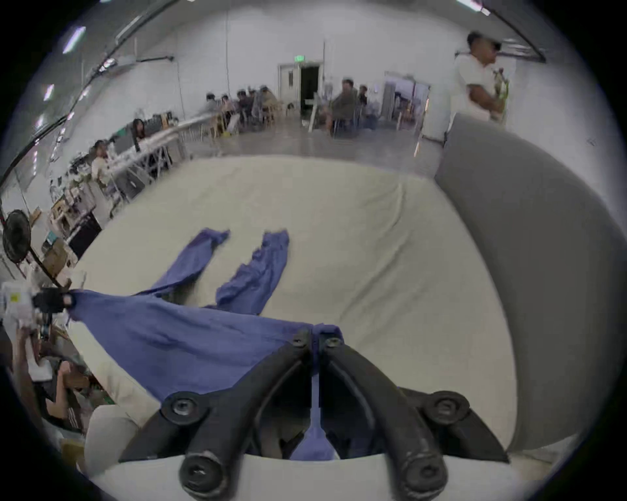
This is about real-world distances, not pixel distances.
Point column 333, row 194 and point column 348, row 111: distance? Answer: Approx. 133.5 in
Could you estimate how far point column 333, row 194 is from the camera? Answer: Approx. 30.9 in
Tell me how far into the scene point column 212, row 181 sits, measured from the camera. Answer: Approx. 34.5 in
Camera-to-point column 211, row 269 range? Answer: Approx. 19.5 in
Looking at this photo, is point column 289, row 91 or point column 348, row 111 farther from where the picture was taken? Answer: Point column 289, row 91
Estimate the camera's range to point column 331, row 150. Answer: Approx. 111.0 in
